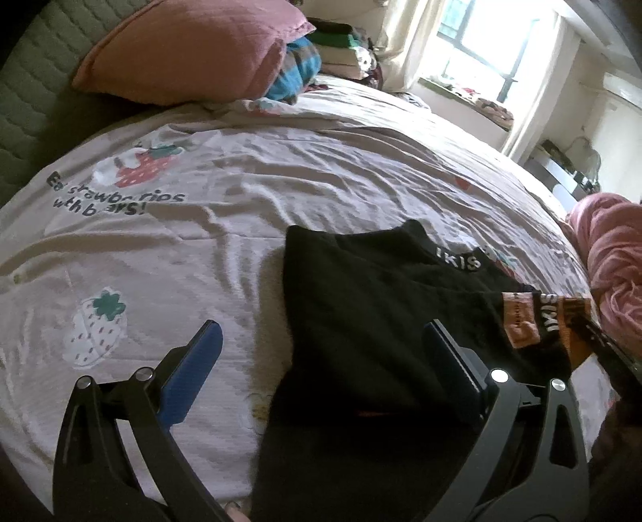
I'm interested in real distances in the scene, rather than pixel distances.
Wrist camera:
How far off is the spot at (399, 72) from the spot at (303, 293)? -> 2456 millimeters
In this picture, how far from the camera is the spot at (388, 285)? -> 227 millimeters
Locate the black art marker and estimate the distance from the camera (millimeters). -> not visible
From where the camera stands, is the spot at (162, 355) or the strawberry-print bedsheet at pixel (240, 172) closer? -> the spot at (162, 355)
